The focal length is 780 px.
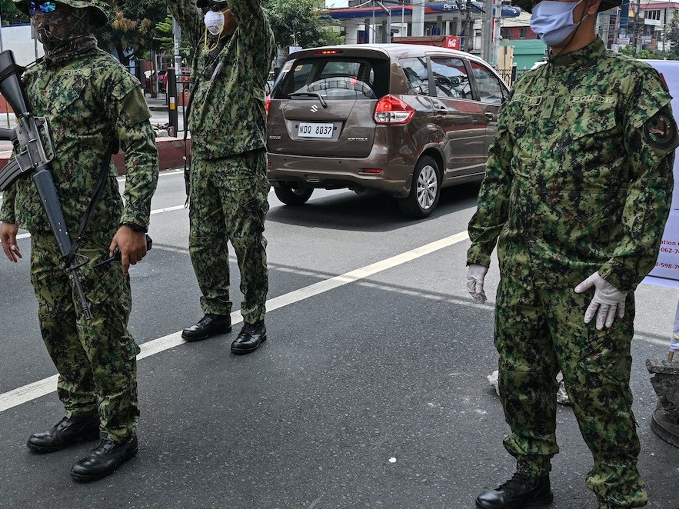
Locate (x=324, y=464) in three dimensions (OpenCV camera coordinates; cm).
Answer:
(-6, 82, 308)

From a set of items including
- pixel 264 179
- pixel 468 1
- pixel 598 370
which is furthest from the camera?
pixel 468 1

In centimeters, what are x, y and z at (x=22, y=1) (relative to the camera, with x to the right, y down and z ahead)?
(-119, -95, 294)

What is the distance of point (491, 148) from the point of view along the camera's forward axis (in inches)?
106

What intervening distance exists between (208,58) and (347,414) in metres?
2.11

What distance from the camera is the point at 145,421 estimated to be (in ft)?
11.4

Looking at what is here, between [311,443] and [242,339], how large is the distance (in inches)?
47.0

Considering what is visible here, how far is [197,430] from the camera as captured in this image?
133 inches

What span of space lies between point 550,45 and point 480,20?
73.6 metres

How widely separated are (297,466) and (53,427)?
1.04 metres

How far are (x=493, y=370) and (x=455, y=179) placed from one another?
15.2 ft

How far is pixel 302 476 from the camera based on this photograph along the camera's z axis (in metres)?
2.99

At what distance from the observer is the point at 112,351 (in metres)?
3.01

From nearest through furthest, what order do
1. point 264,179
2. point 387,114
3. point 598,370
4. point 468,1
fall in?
point 598,370, point 264,179, point 387,114, point 468,1

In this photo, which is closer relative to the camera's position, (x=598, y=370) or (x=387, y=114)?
(x=598, y=370)

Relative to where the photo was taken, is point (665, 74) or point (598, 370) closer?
point (598, 370)

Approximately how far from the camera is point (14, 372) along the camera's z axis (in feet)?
13.1

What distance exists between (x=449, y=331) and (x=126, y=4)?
34024mm

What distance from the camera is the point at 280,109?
769 cm

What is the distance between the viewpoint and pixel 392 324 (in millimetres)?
4782

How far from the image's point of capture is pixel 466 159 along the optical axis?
27.9 ft

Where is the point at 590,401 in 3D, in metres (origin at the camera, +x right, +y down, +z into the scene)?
(0.79, 0.46, 2.44)

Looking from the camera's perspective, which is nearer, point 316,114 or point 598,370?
point 598,370
